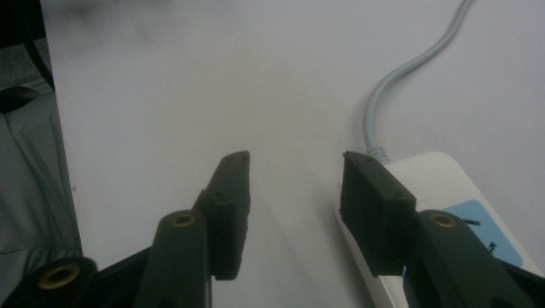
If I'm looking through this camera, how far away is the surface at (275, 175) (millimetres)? around 187 mm
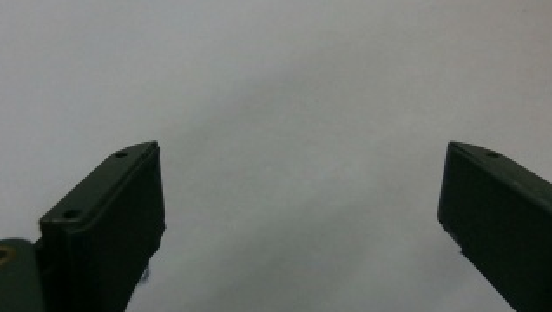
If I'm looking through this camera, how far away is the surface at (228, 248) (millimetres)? around 138 mm
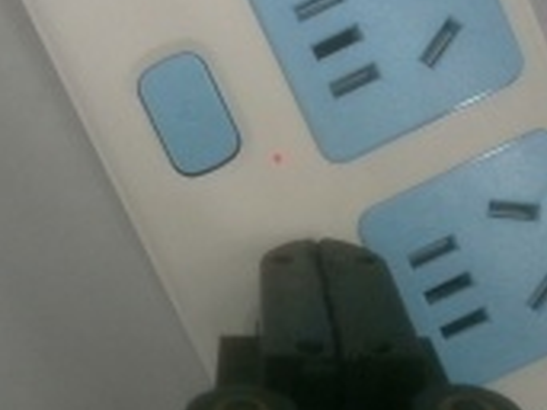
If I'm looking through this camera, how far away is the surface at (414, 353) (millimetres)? around 76 mm
